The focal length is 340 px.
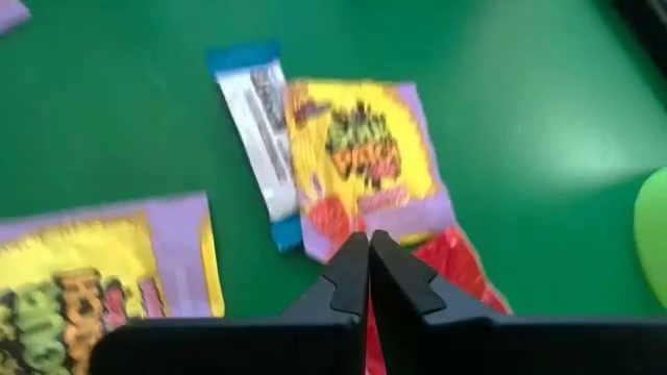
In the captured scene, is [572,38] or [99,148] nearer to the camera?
[99,148]

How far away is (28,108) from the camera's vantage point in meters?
0.136

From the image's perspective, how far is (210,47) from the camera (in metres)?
0.163

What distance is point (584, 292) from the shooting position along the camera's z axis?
172mm

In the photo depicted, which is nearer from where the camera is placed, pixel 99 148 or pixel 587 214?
pixel 99 148

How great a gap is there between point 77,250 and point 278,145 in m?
0.083

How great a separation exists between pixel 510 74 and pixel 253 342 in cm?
21.9

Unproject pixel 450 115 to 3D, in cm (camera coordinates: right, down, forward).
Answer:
(6.0, -4.0, 18.5)

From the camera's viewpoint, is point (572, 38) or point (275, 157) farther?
point (572, 38)

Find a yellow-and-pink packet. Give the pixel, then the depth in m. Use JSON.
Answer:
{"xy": [365, 156], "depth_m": 0.153}

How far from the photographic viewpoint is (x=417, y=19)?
19.9cm

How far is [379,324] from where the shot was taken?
8.9 centimetres

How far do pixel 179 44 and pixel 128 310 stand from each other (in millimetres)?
119

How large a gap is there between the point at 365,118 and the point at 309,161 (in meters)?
0.036

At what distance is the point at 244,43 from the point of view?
16.8 cm

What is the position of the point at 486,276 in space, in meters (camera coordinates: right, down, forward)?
(0.070, 0.042, 0.162)

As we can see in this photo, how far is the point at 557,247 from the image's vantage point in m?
0.176

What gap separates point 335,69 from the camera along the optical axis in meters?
0.176
